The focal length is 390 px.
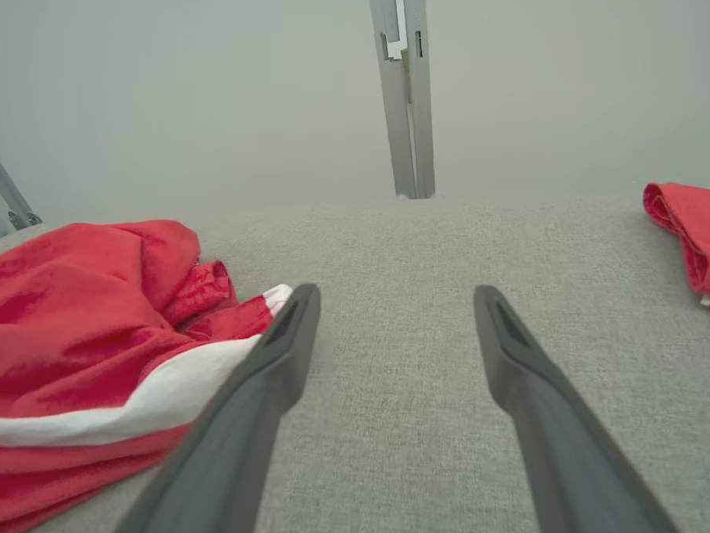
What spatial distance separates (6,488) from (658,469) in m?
0.29

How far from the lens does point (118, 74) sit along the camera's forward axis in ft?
2.41

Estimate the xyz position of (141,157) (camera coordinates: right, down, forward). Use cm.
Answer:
(-44.3, -22.7, 83.0)

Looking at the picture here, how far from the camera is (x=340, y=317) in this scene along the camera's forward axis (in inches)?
10.13

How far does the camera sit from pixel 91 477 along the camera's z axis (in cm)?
18.6

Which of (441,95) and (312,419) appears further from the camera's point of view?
(441,95)

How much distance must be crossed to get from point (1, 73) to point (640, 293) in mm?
1141

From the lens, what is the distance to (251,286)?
1.002ft

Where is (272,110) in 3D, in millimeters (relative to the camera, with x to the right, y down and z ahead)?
(-144, -276, 694)

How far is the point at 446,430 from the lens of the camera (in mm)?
183

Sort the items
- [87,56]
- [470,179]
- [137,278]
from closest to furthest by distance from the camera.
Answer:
1. [137,278]
2. [470,179]
3. [87,56]

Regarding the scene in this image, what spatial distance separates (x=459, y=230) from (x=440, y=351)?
0.14 m

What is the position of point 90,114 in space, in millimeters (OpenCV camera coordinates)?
(-532, -306, 800)

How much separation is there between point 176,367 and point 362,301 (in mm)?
123

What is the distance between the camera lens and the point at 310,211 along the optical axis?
41.4 cm

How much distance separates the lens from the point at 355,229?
36.2cm

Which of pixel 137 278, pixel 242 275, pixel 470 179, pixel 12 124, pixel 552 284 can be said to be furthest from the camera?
pixel 12 124

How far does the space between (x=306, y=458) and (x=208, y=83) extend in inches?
27.53

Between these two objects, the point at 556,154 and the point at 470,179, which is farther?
the point at 470,179

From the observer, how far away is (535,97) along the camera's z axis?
56.7cm

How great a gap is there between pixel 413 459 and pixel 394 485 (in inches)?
0.55

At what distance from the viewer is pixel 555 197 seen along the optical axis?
14.19 inches

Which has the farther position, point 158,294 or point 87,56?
point 87,56
